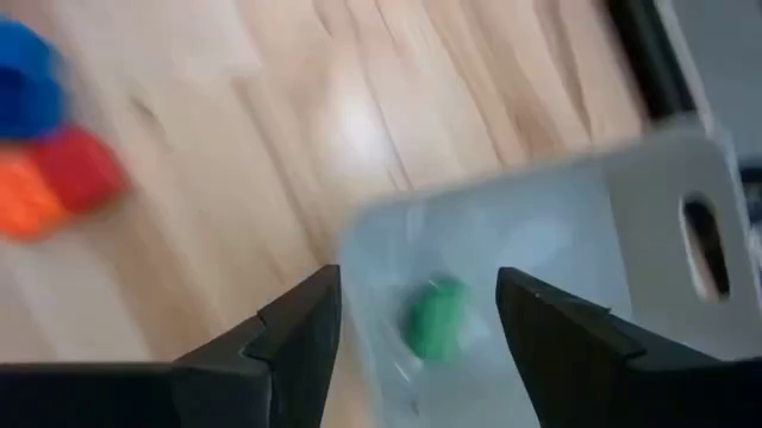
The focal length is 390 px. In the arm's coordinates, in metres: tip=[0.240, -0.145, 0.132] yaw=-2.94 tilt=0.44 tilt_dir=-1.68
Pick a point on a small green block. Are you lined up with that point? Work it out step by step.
Small green block: pixel (435, 315)
Going straight down, the gripper lands at: (372, 259)
Gap right in the image ≈ 0.035 m
Gap up in the image ≈ -0.033 m
Image right, in the arm's axes = (cos(yaw), sin(yaw)) = (cos(-2.94), sin(-2.94)) = (-0.980, -0.200)
Image up, in the arm's axes = (-sin(yaw), cos(yaw)) = (0.200, -0.980)
Move = gap right · image right + gap up · image up = 0.035 · (-0.980, -0.200) + (-0.033) · (0.200, -0.980) = (-0.041, 0.025) m
Target = tip + move = (0.240, -0.145) + (-0.041, 0.025) = (0.199, -0.120) m
Length of the move = √((-0.041)² + 0.025²) = 0.048 m
Lined up (within 0.02 m)? 0.048 ≥ 0.02, so no
